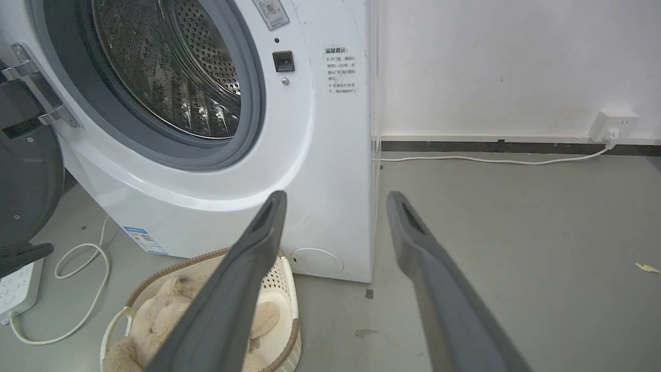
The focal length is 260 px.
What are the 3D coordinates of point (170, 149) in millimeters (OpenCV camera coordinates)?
(-283, -61, 454)

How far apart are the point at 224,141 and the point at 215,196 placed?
104mm

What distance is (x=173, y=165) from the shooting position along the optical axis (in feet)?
1.454

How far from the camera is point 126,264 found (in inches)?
27.23

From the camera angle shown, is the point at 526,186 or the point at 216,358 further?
the point at 526,186

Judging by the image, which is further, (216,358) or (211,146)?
(211,146)

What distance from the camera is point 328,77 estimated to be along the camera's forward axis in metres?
0.265

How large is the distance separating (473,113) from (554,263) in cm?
46.2

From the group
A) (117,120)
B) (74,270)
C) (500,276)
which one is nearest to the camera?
(117,120)

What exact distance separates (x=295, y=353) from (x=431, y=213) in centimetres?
49.2

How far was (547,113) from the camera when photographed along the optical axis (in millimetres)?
730

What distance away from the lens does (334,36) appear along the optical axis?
0.785 feet

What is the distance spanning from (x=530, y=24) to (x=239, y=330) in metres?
0.871

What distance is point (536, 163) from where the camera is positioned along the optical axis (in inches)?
30.85

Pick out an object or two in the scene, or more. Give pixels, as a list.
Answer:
- power strip (15, 286)

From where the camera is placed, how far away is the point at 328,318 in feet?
1.727

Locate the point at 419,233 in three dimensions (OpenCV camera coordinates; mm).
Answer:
(32, 17, 87)

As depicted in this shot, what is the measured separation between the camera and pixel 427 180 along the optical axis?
801 mm
